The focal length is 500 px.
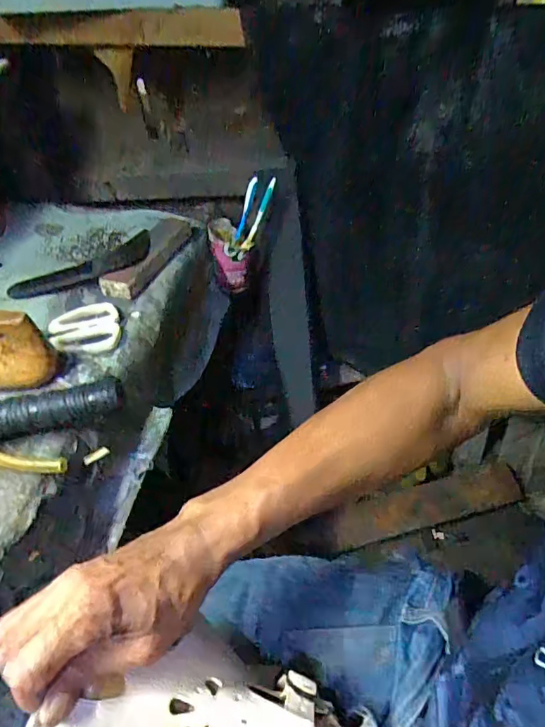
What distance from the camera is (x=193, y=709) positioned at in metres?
0.317

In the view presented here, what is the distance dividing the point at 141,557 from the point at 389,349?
743 millimetres

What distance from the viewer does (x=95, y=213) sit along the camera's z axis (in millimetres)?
786

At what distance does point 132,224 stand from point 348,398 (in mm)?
535

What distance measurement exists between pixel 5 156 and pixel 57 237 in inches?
8.45

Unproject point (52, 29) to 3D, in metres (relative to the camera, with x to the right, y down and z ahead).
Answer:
(-0.292, -0.442, 0.670)

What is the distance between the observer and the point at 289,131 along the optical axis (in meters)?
0.780

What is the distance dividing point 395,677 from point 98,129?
0.849 m

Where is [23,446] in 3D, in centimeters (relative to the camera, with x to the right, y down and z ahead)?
(-23.1, 7.7, 46.9)

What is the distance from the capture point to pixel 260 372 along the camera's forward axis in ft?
3.660

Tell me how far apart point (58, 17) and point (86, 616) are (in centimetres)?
72.2

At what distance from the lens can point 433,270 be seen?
84.3 centimetres

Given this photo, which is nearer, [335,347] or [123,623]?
[123,623]

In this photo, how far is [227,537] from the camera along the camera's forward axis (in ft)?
1.117

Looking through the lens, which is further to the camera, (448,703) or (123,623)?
(448,703)

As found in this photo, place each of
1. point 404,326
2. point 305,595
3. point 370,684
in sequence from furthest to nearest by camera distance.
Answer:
point 404,326, point 305,595, point 370,684

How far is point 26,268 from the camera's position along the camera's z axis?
2.367 feet

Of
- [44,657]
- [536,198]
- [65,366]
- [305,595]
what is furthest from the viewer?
[536,198]

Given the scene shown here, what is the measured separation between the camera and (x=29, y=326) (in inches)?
19.12

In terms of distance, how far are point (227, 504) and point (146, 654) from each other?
4.01 inches

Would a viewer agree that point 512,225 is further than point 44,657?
Yes

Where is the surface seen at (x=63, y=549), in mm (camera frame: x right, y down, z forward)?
(-191, 169, 461)

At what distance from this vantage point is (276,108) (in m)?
0.753
